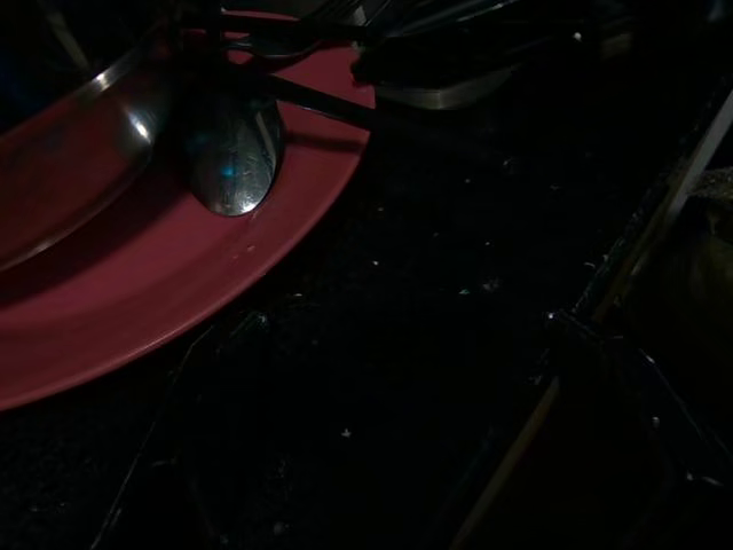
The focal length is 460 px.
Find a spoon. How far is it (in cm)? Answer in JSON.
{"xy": [230, 150], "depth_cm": 16.4}
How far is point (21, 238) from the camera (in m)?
0.125
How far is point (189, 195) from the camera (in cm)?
16.5
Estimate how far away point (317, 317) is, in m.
0.129
